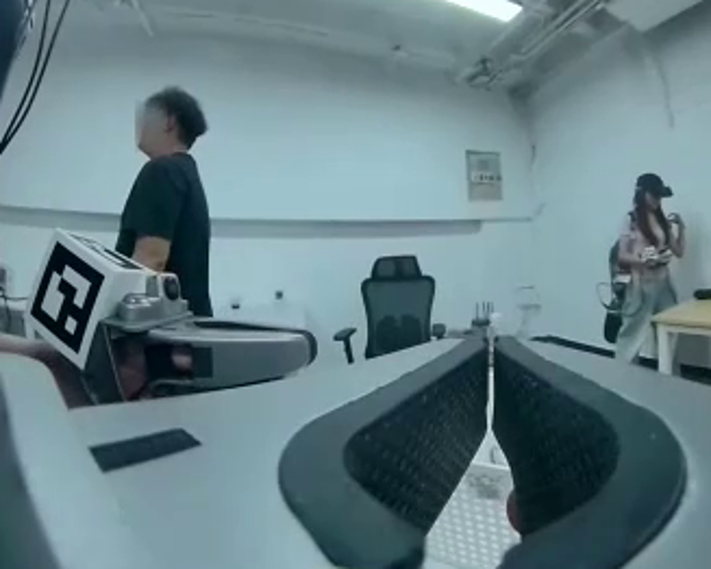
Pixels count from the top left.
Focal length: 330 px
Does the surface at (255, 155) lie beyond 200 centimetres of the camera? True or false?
true
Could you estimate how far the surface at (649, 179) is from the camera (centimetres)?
Approximately 147.4 centimetres.
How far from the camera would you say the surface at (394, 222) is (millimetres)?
3135 millimetres or so.
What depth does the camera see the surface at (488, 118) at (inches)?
The camera is 121.2 inches from the surface at (488, 118).
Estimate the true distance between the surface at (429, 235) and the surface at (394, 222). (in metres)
0.373 metres
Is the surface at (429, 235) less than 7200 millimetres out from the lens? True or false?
true
